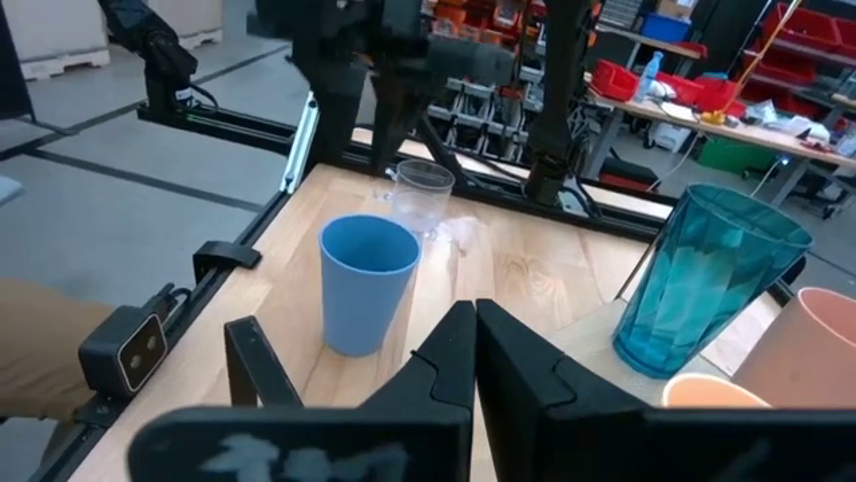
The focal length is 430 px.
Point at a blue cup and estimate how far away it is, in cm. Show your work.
Location: (369, 247)
Endpoints: (367, 215), (375, 351)
Size in the image = √((375 − 367)² + (351 − 215)²) = 136 px
Physical size ≈ 12.0 cm
Depth = focal length × physical size / size in the image = 430 × 12.0 / 136 = 37.9 cm
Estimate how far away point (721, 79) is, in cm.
236.3
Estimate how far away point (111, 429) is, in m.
0.285
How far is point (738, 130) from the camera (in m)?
2.170
